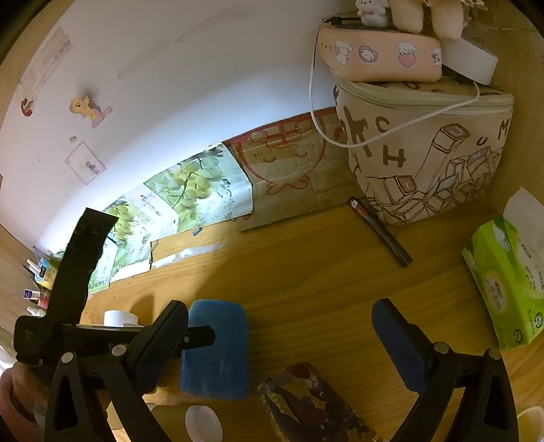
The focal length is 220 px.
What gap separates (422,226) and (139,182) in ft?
1.379

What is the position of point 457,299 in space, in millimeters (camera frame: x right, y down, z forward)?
(197, 79, 160)

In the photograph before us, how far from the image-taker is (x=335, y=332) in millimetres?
195

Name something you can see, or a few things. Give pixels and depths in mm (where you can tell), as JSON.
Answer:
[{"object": "green tissue pack", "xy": [509, 285]}, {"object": "black pen", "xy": [381, 232], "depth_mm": 231}, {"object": "white lid", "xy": [204, 426]}, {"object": "printed card", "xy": [313, 410], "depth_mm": 112}, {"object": "printed pouch", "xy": [427, 157], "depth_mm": 155}]

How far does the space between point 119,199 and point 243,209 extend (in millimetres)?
241

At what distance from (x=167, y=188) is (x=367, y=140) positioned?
305 mm

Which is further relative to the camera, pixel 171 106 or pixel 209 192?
pixel 209 192

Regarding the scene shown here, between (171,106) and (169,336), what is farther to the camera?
(171,106)

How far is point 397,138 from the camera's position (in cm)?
14.8

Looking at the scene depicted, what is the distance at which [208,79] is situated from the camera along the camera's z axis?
0.217 metres

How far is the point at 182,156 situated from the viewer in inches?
11.69

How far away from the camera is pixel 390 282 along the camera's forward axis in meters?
0.204

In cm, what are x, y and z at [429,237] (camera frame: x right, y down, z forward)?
(18.5, 1.7, 21.2)

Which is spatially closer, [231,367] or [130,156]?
[231,367]

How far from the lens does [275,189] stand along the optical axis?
1.108 feet

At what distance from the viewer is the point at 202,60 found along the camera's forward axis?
19.5cm

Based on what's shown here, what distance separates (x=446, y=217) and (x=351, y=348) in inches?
7.83

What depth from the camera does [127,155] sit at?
274mm
